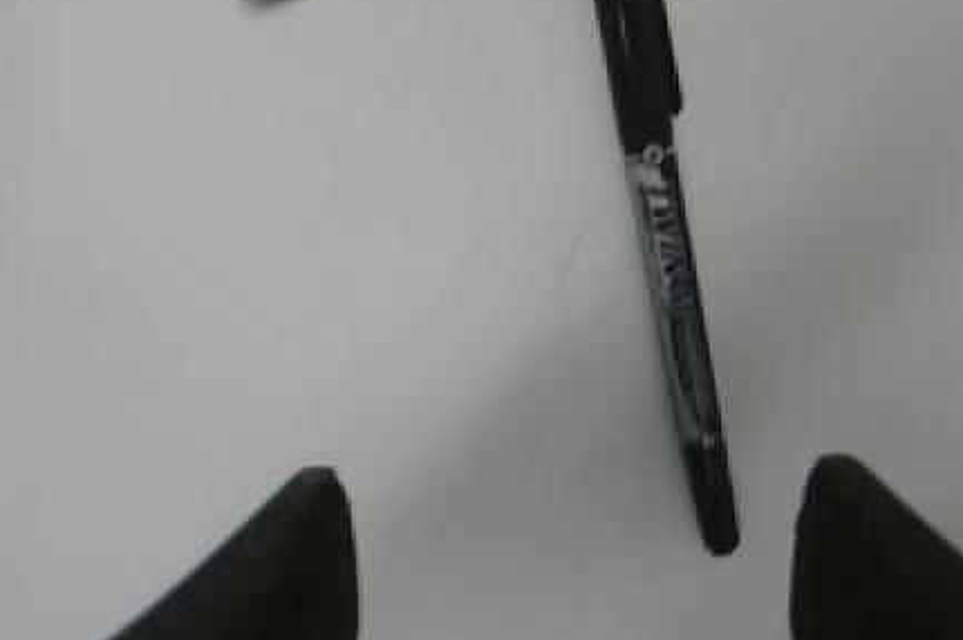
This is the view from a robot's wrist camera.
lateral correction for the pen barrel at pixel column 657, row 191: Right
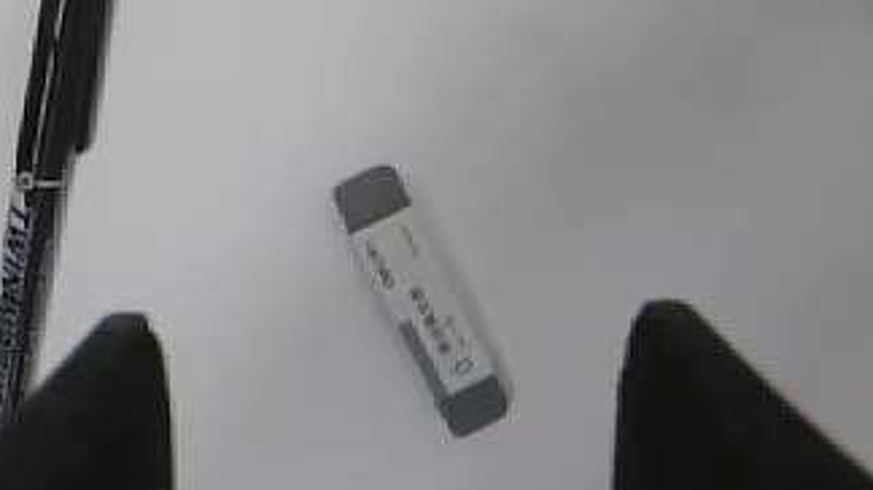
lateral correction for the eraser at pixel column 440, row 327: Right
